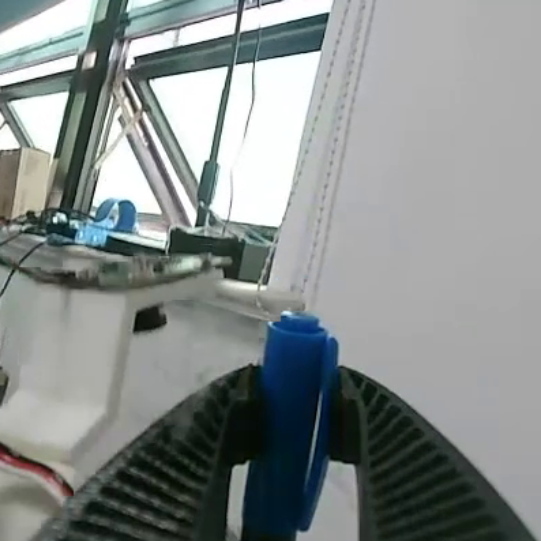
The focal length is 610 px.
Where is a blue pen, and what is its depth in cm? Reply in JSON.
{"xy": [299, 368], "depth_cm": 12.2}
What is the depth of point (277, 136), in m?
1.02
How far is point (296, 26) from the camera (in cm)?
104.6
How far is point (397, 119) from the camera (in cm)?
62.2
